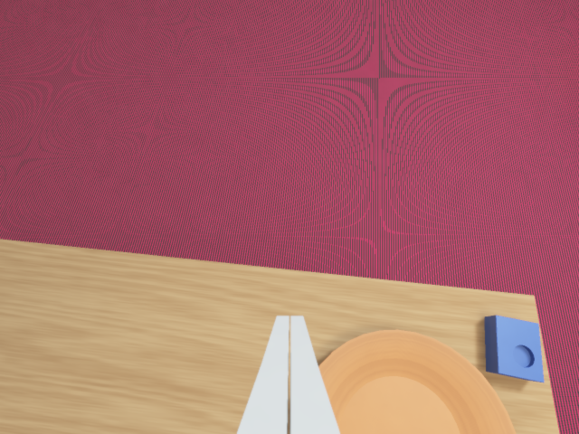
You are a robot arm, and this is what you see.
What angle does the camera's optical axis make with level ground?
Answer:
68°
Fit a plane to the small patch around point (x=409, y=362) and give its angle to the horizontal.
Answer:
21°
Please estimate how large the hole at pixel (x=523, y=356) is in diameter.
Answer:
0.024 m
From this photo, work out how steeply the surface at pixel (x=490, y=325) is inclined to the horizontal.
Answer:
90°
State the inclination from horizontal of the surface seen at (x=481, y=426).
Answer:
23°
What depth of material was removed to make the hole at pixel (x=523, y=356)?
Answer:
0.006 m
